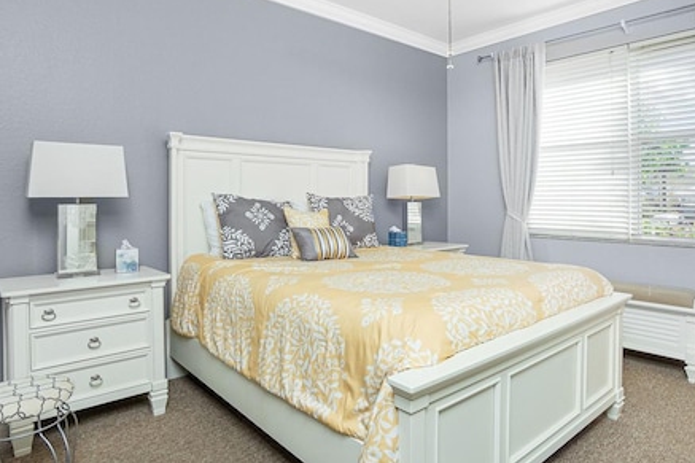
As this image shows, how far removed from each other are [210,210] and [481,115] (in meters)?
2.92

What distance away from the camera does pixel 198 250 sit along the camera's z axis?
10.3ft

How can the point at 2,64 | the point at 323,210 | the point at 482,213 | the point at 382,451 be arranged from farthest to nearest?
the point at 482,213
the point at 323,210
the point at 2,64
the point at 382,451

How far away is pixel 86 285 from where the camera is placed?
2.28 meters

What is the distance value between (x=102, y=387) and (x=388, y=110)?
3.20 meters

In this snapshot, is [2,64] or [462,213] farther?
[462,213]

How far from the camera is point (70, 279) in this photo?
8.02 feet

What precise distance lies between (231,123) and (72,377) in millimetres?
1902

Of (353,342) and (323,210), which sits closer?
(353,342)

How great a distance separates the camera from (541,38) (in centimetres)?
401

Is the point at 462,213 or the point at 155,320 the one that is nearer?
the point at 155,320

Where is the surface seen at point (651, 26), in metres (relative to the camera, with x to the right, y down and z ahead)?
(2.38, -1.61, 3.34)

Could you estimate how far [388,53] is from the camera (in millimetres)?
4290

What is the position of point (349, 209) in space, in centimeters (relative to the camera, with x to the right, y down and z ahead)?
(2, -18, 342)

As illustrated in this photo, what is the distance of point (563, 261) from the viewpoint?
399 cm

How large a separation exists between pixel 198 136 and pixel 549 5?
10.3ft

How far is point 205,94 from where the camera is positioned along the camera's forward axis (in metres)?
3.23

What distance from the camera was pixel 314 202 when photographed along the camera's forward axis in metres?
3.41

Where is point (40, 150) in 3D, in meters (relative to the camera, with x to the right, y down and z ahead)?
(-1.53, -0.41, 2.33)

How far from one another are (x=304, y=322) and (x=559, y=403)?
115cm

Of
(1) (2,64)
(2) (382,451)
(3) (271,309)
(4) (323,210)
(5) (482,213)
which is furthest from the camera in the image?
(5) (482,213)

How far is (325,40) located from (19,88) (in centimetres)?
222

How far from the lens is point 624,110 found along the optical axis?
3.55 meters
